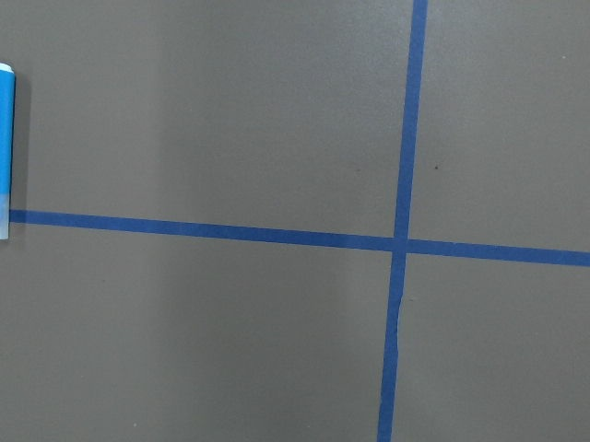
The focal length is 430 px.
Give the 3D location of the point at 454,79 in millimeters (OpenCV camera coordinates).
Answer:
(114, -100, 304)

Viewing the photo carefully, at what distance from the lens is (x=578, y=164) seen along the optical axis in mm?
297

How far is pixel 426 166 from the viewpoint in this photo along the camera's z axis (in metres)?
0.306

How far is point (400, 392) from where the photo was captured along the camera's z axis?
308mm

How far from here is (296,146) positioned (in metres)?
0.314

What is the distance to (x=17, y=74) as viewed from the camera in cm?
33.4

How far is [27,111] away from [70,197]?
77mm

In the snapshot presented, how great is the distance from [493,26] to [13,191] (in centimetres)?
38.2

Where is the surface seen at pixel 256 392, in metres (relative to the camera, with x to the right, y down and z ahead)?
(-0.029, 0.130, 0.317)

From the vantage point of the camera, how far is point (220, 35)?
0.319m

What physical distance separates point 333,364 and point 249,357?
6.2 centimetres

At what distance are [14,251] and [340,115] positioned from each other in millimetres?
275

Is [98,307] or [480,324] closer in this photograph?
[480,324]

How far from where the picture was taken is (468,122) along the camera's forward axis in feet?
0.995

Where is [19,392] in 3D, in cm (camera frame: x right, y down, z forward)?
(-21.7, 13.7, 33.4)

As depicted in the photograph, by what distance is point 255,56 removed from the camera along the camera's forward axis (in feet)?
1.039

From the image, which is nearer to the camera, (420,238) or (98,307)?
(420,238)

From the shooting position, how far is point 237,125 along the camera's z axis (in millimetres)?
318

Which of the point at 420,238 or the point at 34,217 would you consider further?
the point at 34,217

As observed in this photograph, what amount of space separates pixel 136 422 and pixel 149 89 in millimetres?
255

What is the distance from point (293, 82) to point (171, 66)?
0.310ft
